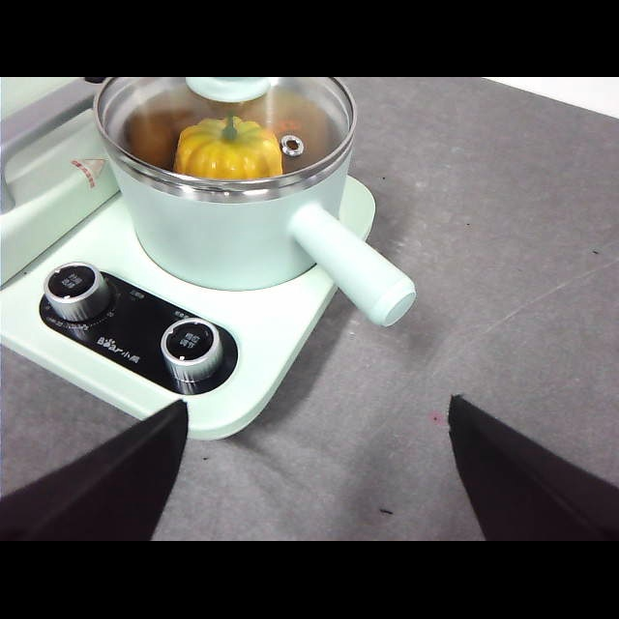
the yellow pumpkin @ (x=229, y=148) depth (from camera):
31 cm
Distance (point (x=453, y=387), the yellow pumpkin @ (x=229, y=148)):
24 cm
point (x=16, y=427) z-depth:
29 cm
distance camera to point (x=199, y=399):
25 cm
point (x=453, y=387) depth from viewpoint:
33 cm
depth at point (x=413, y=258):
41 cm
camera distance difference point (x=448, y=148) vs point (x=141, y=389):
27 cm
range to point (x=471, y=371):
34 cm
